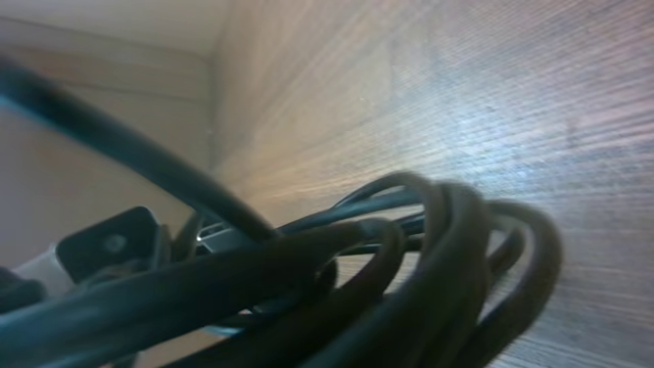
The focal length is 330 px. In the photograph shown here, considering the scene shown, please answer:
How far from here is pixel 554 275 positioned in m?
0.14

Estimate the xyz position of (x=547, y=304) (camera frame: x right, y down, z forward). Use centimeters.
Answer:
(9.8, 5.3, 14.4)

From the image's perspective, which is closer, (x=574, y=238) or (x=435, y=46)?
(x=574, y=238)

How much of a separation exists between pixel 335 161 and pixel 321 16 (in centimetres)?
14.3

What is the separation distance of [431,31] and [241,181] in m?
0.41

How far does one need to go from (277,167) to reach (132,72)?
0.51 meters

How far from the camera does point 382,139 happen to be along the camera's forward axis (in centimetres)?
24.1

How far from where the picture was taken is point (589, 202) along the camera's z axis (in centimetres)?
13.1

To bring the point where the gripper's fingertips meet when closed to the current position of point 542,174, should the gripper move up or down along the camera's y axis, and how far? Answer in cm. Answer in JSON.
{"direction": "up", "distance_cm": 3.9}

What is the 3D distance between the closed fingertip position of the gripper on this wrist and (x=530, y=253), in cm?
10.9

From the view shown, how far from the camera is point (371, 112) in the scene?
252 millimetres

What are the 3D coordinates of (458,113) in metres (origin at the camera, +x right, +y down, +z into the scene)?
(0.075, -0.039, 0.185)

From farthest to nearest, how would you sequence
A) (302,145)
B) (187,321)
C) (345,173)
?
1. (302,145)
2. (345,173)
3. (187,321)

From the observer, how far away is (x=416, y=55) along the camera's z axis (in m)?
0.21

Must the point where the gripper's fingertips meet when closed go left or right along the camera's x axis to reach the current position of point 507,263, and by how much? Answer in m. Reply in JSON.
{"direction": "right", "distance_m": 0.086}

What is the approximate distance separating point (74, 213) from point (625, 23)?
31.17 inches

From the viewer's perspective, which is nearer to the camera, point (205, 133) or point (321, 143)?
point (321, 143)

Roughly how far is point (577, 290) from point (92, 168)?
2.527 ft

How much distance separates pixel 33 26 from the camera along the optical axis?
24.80 inches

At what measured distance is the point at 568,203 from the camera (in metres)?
0.14

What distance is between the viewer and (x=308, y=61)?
344mm

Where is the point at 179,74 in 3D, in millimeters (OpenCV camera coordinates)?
(-326, -247, 745)

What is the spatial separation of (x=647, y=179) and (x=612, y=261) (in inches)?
1.27

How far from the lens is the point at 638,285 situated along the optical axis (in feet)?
0.39

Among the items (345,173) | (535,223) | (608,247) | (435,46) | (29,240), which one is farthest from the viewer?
(29,240)

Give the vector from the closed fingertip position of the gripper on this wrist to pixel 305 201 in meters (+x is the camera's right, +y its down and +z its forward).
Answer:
(-0.019, -0.015, 0.253)

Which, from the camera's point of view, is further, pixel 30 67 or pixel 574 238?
pixel 30 67
